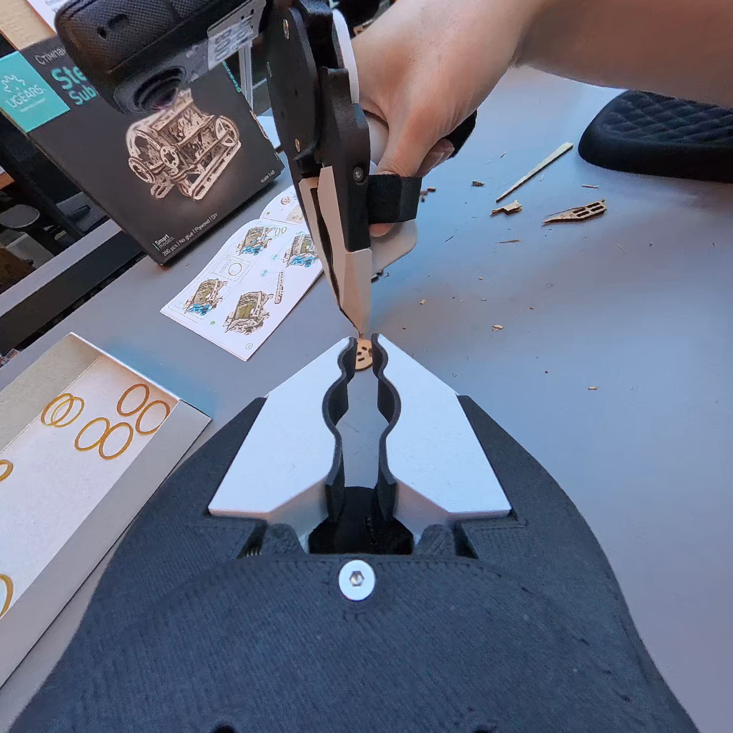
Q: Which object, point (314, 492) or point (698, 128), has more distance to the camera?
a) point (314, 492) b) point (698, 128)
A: b
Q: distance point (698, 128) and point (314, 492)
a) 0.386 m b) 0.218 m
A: a
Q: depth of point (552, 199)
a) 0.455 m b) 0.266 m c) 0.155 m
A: b
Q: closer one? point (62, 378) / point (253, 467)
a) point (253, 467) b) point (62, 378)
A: a
